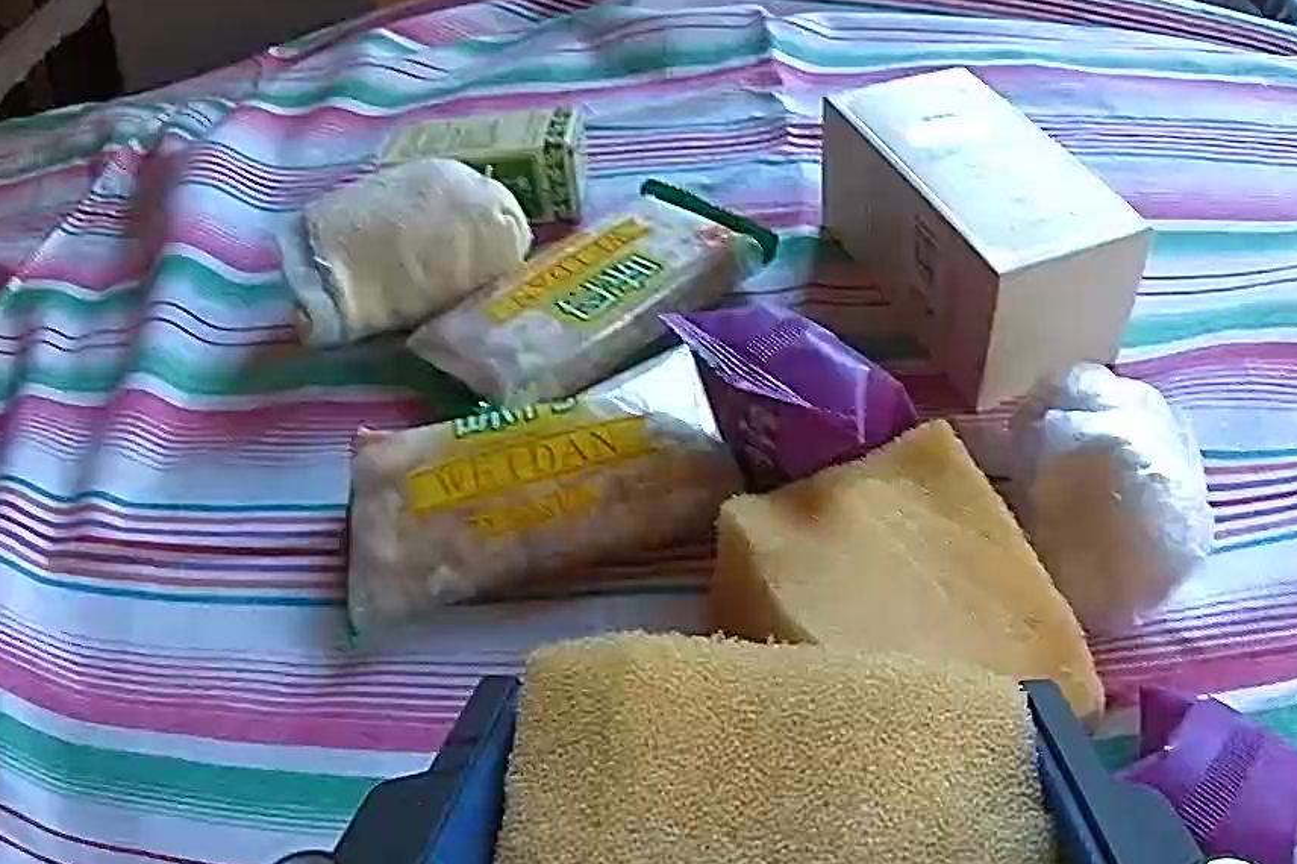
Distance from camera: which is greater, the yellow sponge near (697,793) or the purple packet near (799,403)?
Looks like the purple packet.
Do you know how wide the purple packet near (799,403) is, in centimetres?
That'd be about 3.4cm.
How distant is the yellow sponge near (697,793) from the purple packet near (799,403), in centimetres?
Just about 11.3cm.
